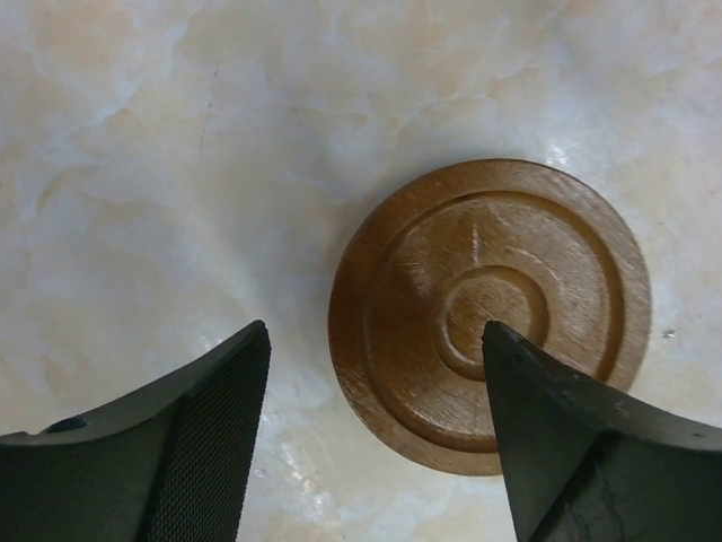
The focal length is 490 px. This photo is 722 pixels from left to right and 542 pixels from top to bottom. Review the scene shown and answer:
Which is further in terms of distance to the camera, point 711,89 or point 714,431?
point 711,89

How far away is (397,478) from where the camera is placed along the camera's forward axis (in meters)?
0.18

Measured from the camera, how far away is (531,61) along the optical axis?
0.16 m

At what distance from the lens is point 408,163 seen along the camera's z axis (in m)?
0.16

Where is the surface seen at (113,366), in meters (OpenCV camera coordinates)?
(-0.086, 0.033, 0.172)

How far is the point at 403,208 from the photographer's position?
160mm

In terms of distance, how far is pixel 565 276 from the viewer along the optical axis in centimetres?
16.9

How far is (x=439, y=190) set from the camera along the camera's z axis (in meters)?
0.16

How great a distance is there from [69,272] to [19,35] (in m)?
0.07

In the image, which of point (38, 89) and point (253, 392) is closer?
point (253, 392)

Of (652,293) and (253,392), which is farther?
(652,293)

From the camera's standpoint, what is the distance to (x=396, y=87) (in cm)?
15.9

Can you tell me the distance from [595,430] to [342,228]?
109 millimetres

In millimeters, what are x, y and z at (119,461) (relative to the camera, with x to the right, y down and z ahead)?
(-31, 24, 62)

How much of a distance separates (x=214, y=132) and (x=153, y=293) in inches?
2.27

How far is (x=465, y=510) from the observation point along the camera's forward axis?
185 millimetres
